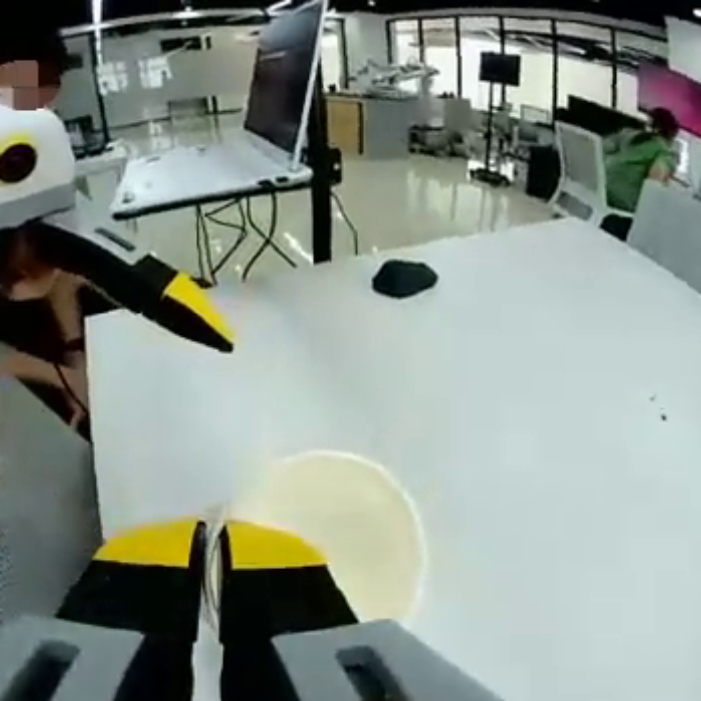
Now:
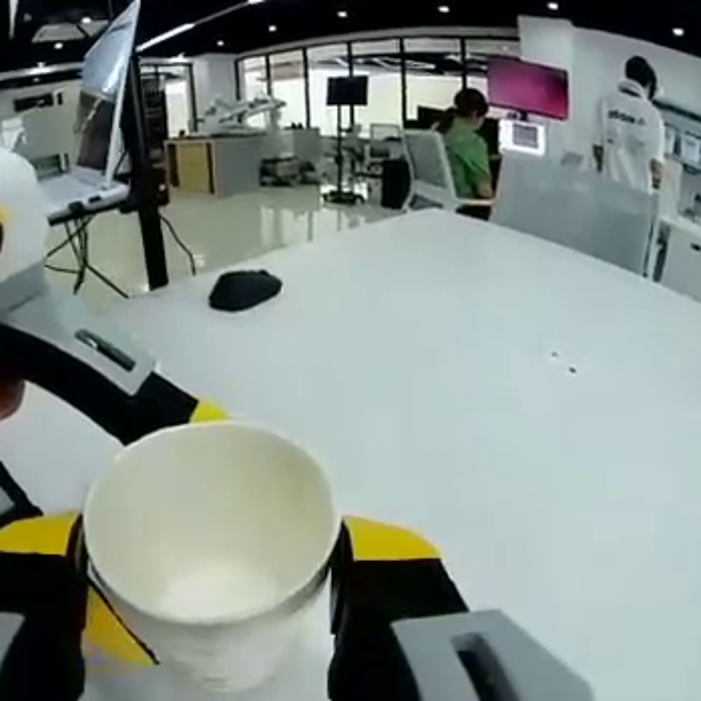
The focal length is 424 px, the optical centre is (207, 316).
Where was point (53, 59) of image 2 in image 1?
[201, 4]
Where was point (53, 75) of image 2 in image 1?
[201, 19]
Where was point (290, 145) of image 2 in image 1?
[440, 114]
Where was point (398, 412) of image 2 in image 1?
[518, 422]
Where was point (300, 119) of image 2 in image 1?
[451, 89]
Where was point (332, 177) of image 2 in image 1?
[480, 153]
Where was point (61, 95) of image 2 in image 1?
[209, 39]
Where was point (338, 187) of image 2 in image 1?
[485, 165]
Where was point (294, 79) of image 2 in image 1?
[446, 47]
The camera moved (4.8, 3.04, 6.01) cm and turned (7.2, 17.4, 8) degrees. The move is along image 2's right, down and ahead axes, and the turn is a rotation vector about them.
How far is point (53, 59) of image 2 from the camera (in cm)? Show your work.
Match in image 1: (201, 4)
Lens distortion: too large to triangulate
Depth ≈ 502.0 cm
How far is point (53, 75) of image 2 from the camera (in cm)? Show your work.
Match in image 1: (201, 19)
Lens distortion: too large to triangulate
Depth ≈ 500.6 cm
